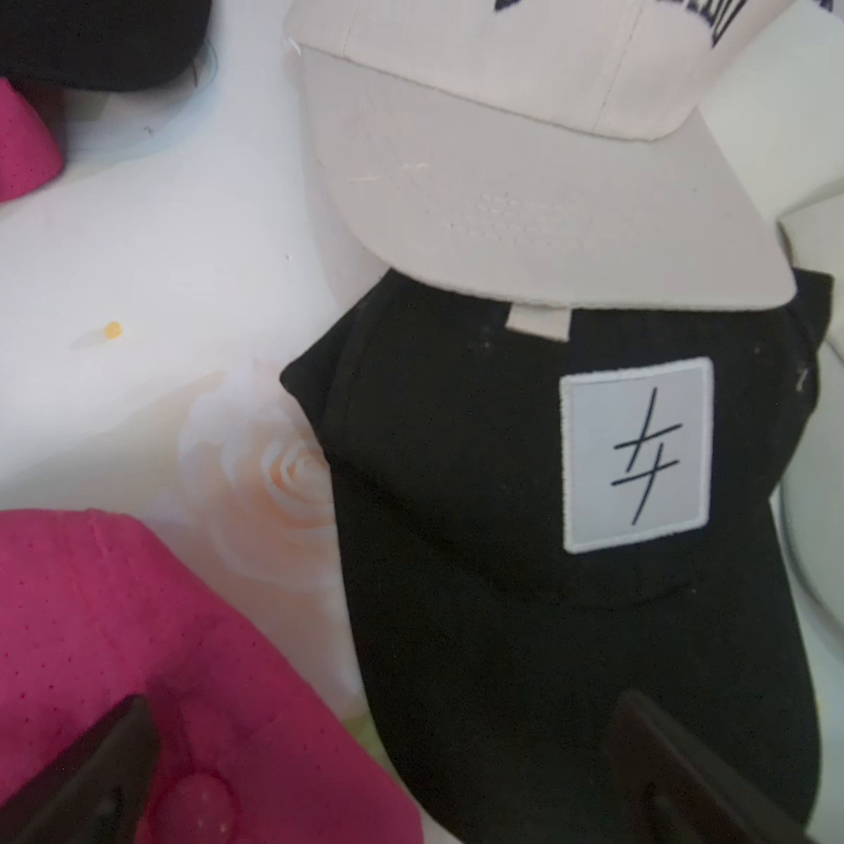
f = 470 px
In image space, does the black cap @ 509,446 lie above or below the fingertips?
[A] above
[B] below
A
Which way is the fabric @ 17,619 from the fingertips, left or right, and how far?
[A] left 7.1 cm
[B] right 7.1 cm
A
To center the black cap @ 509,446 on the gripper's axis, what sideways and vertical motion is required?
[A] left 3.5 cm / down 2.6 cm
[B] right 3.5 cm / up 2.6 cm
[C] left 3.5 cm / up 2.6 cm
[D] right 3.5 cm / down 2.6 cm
B
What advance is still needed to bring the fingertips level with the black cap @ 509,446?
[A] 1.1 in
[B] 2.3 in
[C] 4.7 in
B
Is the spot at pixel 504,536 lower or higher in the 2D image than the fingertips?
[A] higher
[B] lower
A
